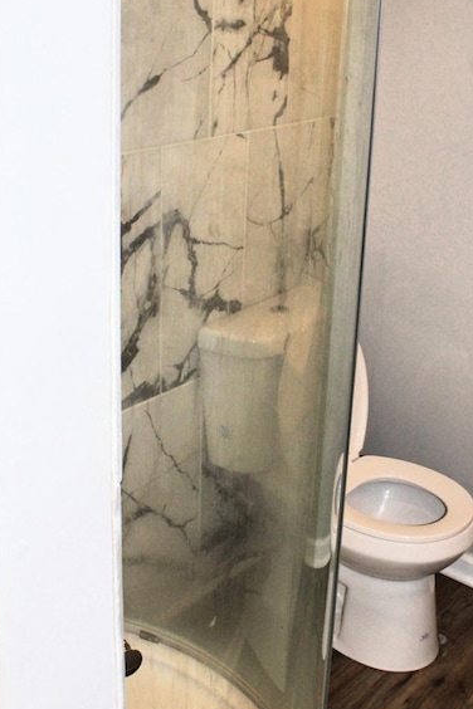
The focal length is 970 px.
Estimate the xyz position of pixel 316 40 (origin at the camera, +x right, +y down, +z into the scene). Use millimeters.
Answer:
(86, -339, 1026)

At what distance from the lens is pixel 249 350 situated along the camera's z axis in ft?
3.60

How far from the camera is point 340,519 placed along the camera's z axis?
4.76 ft

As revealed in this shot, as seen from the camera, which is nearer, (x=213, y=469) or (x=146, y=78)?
(x=146, y=78)

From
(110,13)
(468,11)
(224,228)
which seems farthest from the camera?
(468,11)

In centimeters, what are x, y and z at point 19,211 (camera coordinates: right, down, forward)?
(-14, -9, 63)

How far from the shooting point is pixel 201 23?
2.97ft

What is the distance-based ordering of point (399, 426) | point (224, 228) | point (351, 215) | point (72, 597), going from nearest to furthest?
point (72, 597)
point (224, 228)
point (351, 215)
point (399, 426)

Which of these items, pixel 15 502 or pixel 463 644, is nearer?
pixel 15 502

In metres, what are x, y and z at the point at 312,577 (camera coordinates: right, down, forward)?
(0.11, 0.31, 1.37)

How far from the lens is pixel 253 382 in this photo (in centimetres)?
112

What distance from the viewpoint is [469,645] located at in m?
2.51

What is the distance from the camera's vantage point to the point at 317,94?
1.06 meters

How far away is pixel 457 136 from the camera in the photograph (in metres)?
2.45

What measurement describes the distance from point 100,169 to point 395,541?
176cm

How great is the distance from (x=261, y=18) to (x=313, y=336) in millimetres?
408

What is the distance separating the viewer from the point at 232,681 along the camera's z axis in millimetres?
1255

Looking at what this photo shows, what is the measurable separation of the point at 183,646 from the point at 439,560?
1255 mm

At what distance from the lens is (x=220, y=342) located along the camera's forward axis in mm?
1054

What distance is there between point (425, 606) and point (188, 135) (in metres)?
1.78

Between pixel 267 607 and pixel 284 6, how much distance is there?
75cm

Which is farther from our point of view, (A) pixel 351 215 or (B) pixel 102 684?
(A) pixel 351 215

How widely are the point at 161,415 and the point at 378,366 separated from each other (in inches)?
71.8
